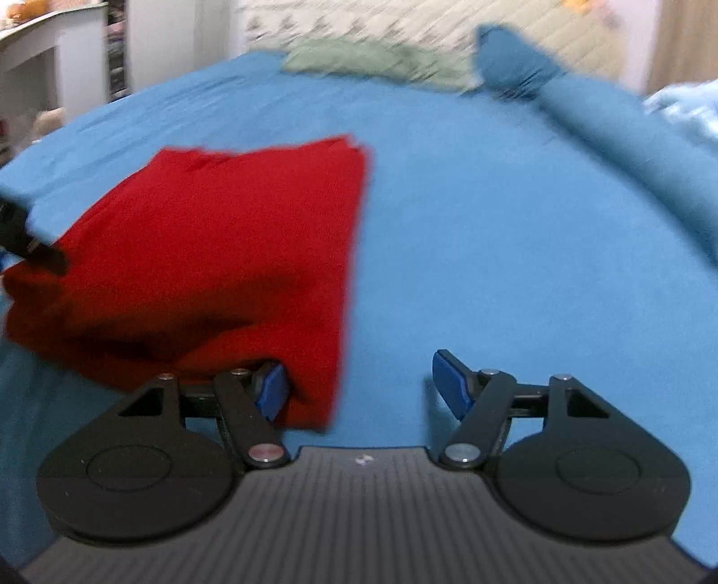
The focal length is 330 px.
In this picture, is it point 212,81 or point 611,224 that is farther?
point 212,81

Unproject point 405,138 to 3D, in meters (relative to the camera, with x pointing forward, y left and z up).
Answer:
(0.506, -0.069, 0.239)

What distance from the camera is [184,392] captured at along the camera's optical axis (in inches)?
3.21

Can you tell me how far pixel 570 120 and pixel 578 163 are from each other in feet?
0.760

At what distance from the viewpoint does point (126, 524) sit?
0.105 ft

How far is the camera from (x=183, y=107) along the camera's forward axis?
53.9 cm

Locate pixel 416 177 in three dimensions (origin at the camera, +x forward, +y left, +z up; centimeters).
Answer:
(38.0, -6.4, 12.7)

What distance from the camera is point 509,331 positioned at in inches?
8.07

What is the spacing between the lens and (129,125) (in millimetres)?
445

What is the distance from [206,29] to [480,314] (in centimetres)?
167.6

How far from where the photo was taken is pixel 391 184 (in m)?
0.350

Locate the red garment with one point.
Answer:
(224, 247)

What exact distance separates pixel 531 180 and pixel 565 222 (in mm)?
130

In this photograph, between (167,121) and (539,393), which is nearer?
(539,393)

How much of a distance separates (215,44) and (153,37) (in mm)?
499

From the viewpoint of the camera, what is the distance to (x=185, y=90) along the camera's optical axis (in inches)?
25.39

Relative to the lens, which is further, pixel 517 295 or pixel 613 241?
pixel 613 241

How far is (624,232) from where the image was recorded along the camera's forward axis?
380 mm

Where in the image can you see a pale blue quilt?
(682, 107)
